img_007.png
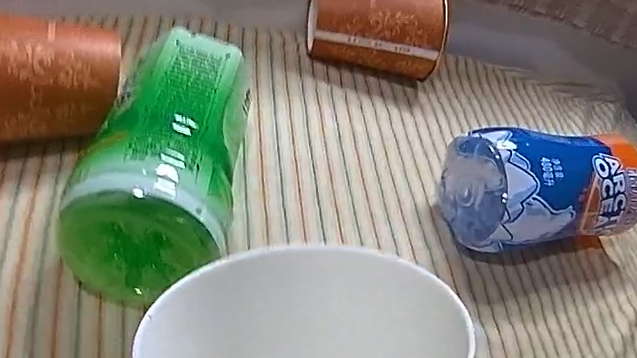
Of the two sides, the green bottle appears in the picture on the left.
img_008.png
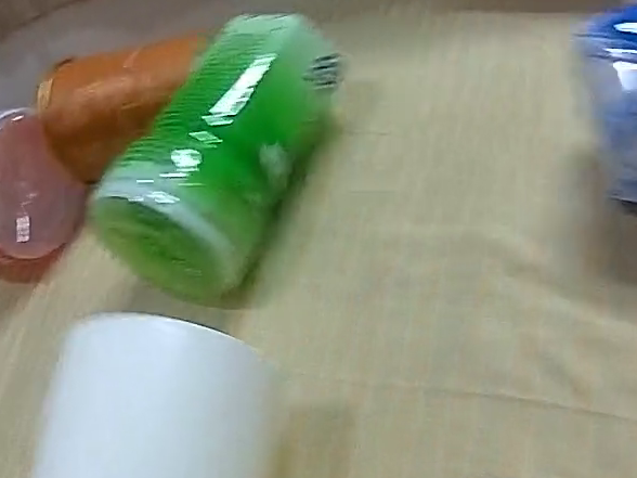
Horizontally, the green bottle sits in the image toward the left.
